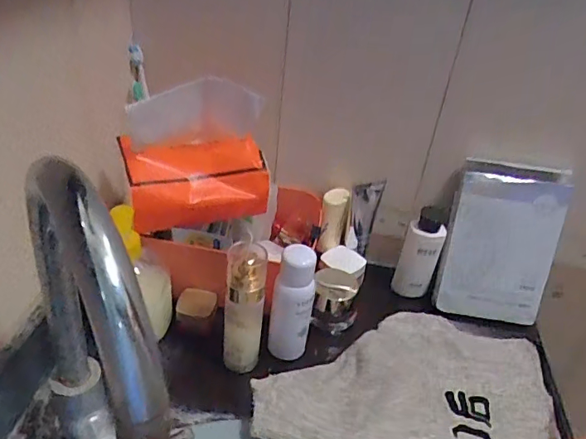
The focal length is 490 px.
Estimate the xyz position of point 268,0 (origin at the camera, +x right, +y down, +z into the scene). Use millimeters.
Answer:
(-16, -144, 321)

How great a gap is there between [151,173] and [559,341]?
2.077 ft

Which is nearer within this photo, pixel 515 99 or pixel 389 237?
pixel 515 99

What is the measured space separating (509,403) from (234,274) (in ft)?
1.101

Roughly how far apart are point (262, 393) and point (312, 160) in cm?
28.5

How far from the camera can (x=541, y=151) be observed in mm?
586

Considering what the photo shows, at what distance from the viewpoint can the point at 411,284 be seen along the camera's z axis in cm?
65.9

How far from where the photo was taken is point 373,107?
1.685 feet

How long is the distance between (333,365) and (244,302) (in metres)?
0.133

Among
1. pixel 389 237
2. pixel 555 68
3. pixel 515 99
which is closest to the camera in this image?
pixel 555 68

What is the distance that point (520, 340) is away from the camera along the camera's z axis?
2.023ft

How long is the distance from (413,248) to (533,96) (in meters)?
0.221

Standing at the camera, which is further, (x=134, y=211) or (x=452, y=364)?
(x=452, y=364)

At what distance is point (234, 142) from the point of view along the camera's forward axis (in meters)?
0.528

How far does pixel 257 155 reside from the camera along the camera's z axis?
54.2 cm

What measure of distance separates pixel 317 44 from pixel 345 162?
291 mm

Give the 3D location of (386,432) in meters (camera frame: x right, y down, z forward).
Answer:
(0.088, 0.201, 0.467)

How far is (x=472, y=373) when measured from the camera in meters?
0.571

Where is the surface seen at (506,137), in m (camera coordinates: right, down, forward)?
(0.246, -0.095, 0.578)

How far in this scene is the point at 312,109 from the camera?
1.637 ft

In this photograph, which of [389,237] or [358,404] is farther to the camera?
[389,237]

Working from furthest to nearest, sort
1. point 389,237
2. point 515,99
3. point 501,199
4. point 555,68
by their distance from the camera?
point 389,237, point 501,199, point 515,99, point 555,68

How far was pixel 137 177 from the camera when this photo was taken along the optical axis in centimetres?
53.0
